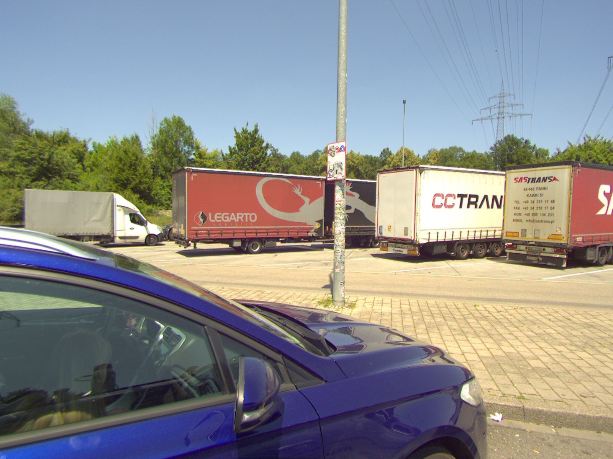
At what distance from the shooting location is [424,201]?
53.4 ft

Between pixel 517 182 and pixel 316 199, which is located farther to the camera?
pixel 316 199

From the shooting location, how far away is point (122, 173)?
35.6 meters

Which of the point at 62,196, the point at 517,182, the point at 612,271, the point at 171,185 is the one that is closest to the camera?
the point at 612,271

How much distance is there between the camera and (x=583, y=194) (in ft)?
50.5

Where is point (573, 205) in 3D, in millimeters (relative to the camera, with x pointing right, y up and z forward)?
(10184, 894, 14907)

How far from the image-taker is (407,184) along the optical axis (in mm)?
16325

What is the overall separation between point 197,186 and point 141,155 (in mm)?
29119

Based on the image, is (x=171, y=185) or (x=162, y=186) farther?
(x=162, y=186)

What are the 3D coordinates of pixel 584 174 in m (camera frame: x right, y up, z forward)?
(10.86, 2.06, 15.28)

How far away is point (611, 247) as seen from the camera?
56.8 feet

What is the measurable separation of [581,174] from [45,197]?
997 inches

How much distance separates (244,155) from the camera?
143ft

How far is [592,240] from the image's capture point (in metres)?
16.0

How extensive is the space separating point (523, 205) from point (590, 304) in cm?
925

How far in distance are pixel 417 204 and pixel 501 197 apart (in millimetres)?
3619

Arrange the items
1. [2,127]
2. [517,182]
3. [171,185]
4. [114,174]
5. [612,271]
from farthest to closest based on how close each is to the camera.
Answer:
[2,127] → [114,174] → [171,185] → [517,182] → [612,271]

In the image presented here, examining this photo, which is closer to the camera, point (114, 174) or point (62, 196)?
point (62, 196)

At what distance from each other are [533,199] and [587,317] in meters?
11.0

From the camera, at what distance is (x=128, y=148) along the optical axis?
121 feet

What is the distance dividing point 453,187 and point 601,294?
8.78 metres

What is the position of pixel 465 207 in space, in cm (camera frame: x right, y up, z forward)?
(736, 100, 1787)

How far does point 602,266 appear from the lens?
15.0 metres
